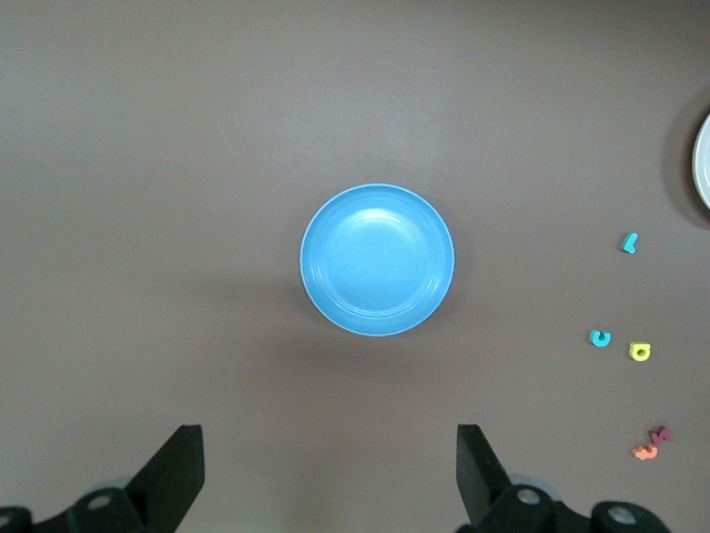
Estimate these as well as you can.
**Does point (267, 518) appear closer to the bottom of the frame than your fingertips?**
Yes.

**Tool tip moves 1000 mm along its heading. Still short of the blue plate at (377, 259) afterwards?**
no

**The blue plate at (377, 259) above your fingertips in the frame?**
Yes.

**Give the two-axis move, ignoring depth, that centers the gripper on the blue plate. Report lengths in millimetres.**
Getting the TCP in line with the blue plate takes 35 mm to the right and 42 mm up.

